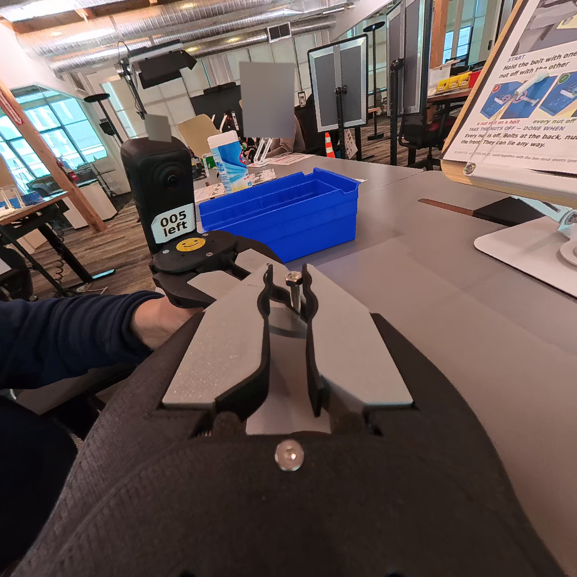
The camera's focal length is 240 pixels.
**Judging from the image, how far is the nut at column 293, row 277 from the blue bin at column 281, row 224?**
Roughly 0.265 metres.

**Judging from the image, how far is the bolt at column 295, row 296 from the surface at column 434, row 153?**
Roughly 3.983 metres.

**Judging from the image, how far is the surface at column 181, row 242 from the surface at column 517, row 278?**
Roughly 0.377 metres.

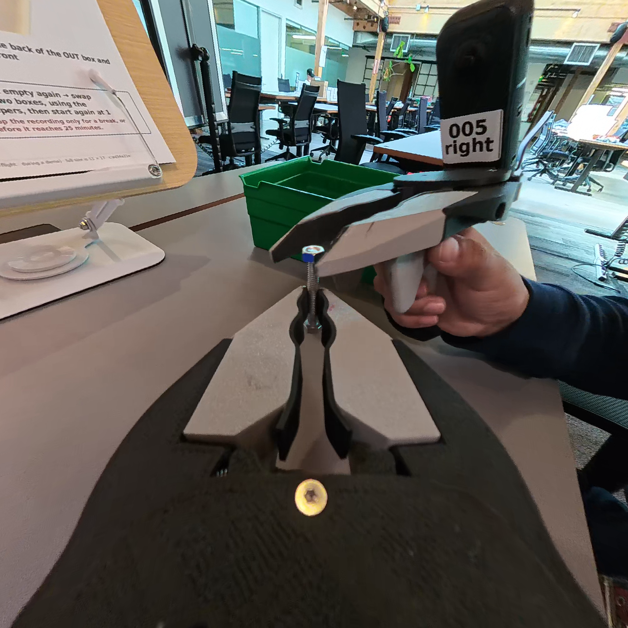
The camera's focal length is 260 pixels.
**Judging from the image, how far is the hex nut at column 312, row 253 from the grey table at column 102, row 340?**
Roughly 0.242 metres.

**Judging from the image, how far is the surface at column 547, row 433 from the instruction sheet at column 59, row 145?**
Roughly 0.480 metres.

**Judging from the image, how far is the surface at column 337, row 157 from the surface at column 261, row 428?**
Roughly 2.408 metres.

